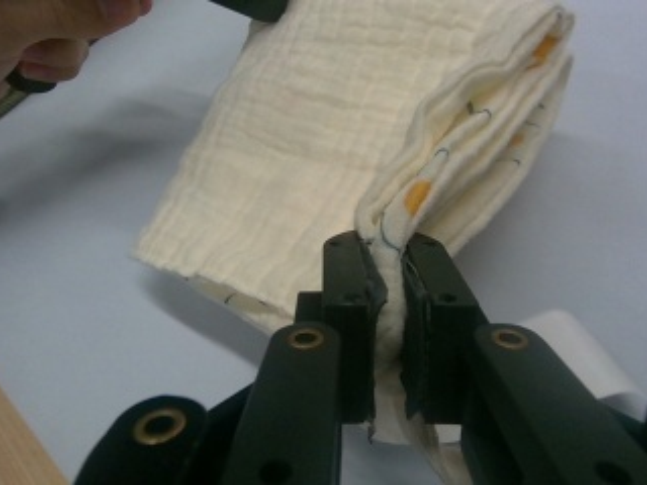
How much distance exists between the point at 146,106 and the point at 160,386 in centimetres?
19.1

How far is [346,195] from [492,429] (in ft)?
0.276

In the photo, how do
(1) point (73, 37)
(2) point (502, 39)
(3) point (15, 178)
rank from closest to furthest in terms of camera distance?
(2) point (502, 39) → (1) point (73, 37) → (3) point (15, 178)

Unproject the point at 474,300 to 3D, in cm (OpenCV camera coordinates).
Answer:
(2.6, 1.0, 7.6)

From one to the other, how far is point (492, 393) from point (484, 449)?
1.1 cm

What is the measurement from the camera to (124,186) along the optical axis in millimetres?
247

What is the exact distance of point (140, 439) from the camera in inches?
2.11

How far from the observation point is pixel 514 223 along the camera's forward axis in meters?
0.161

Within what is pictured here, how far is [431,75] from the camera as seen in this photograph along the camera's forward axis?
5.50 inches

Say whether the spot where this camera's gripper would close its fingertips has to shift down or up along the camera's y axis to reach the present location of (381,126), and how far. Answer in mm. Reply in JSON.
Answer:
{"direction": "up", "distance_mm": 44}

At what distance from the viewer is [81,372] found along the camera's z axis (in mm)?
187

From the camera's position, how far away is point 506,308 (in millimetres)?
145

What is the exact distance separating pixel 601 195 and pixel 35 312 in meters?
0.252

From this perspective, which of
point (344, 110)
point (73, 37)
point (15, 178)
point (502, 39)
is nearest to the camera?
point (502, 39)

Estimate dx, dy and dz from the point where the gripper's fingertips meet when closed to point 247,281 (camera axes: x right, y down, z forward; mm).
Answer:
(-36, 6, 23)

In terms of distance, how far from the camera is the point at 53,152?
291 mm

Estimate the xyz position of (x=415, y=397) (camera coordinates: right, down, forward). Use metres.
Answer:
(0.017, 0.028, 0.080)

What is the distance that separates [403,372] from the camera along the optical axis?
88mm

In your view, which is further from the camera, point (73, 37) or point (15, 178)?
point (15, 178)

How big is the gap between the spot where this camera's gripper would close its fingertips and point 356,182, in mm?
34

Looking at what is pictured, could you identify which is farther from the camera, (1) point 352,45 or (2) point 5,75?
(2) point 5,75

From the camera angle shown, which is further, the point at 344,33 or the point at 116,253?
the point at 116,253

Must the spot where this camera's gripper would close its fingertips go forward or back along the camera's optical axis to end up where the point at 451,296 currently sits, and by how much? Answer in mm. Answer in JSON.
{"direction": "back", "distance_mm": 34}

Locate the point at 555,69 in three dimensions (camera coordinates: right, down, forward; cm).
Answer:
(6.5, -4.9, 12.0)

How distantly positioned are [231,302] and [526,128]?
0.104 m

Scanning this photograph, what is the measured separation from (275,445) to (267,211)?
0.107m

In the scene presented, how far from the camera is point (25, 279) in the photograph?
231mm
